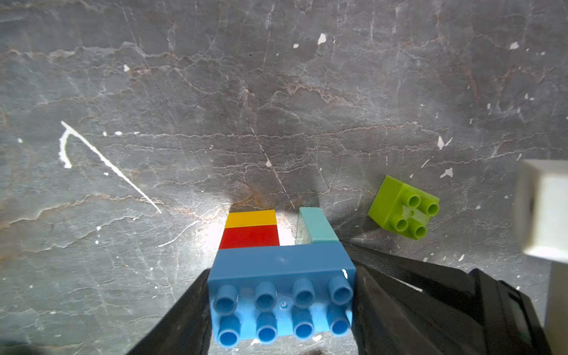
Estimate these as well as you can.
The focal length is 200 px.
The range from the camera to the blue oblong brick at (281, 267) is 8.2 cm.
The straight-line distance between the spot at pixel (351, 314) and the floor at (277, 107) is 10.7 cm.
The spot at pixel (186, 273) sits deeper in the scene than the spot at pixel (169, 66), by 3.1 cm.
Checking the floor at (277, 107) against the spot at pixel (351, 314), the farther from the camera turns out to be the floor at (277, 107).
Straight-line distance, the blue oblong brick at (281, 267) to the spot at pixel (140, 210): 10.2 cm.
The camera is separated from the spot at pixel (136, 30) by 10.5 cm.
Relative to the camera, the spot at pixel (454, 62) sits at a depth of 13.3 cm.
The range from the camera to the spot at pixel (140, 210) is 12.7 cm.
